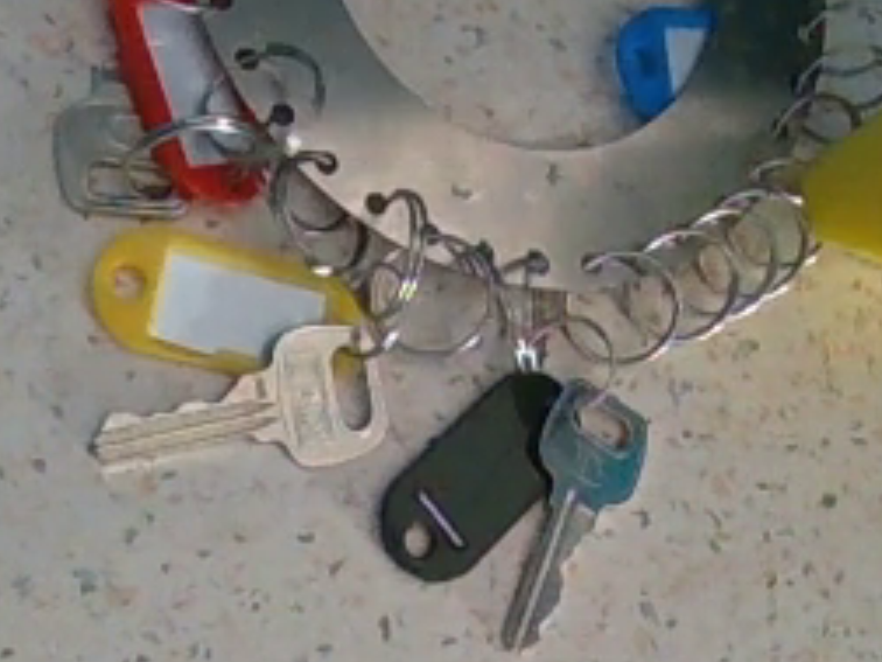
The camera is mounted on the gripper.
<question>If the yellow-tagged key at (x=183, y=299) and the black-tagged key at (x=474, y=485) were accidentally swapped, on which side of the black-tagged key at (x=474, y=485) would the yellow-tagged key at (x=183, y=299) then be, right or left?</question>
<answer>right</answer>
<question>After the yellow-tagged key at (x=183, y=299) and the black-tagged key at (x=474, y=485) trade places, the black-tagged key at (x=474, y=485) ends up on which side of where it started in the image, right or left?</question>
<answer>left</answer>
